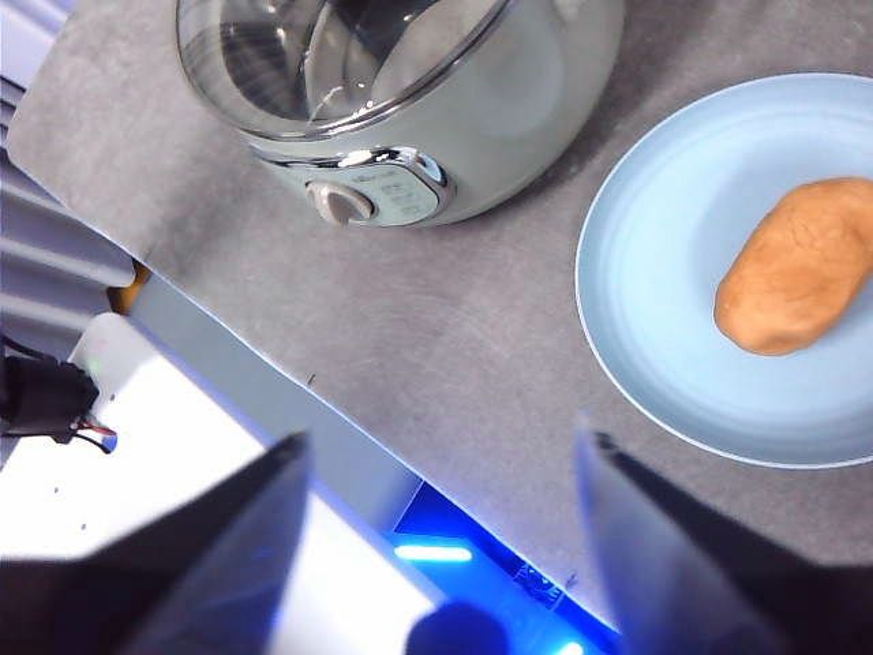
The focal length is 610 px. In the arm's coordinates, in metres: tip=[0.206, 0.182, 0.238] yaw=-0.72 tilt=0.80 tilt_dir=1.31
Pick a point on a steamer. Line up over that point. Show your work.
Steamer: at (519, 111)
Going straight down, the gripper lands at: (615, 500)
Error right in the image ≈ -0.021 m
Error up in the image ≈ 0.189 m
Image right, in the arm's axes = (cos(yaw), sin(yaw)) = (cos(-0.72), sin(-0.72)) = (0.752, -0.659)
Image up, in the arm's axes = (-sin(yaw), cos(yaw)) = (0.659, 0.752)
Move = error right · image right + error up · image up = -0.021 · (0.752, -0.659) + 0.189 · (0.659, 0.752) = (0.109, 0.156) m
Goal = tip + move = (0.206, 0.182) + (0.109, 0.156) = (0.315, 0.338) m
Length of the move = √(0.109² + 0.156²) = 0.190 m
Lined up already (within 0.02 m)? 0.190 ≥ 0.02, so no
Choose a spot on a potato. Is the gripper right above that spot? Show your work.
Potato: at (798, 266)
Going straight down, the gripper lands at: (615, 500)
Error right in the image ≈ 0.095 m
Error up in the image ≈ 0.094 m
Image right, in the arm's axes = (cos(yaw), sin(yaw)) = (cos(-0.72), sin(-0.72)) = (0.752, -0.659)
Image up, in the arm's axes = (-sin(yaw), cos(yaw)) = (0.659, 0.752)
Move = error right · image right + error up · image up = 0.095 · (0.752, -0.659) + 0.094 · (0.659, 0.752) = (0.133, 0.008) m
Goal = tip + move = (0.206, 0.182) + (0.133, 0.008) = (0.339, 0.190) m
Length of the move = √(0.133² + 0.008²) = 0.133 m
Lined up (within 0.02 m)? 0.133 ≥ 0.02, so no
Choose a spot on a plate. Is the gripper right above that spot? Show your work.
Plate: at (655, 314)
Going straight down, the gripper lands at: (615, 500)
Error right in the image ≈ 0.031 m
Error up in the image ≈ 0.099 m
Image right, in the arm's axes = (cos(yaw), sin(yaw)) = (cos(-0.72), sin(-0.72)) = (0.752, -0.659)
Image up, in the arm's axes = (-sin(yaw), cos(yaw)) = (0.659, 0.752)
Move = error right · image right + error up · image up = 0.031 · (0.752, -0.659) + 0.099 · (0.659, 0.752) = (0.089, 0.054) m
Goal = tip + move = (0.206, 0.182) + (0.089, 0.054) = (0.295, 0.236) m
Length of the move = √(0.089² + 0.054²) = 0.104 m
Lined up (within 0.02 m)? 0.104 ≥ 0.02, so no
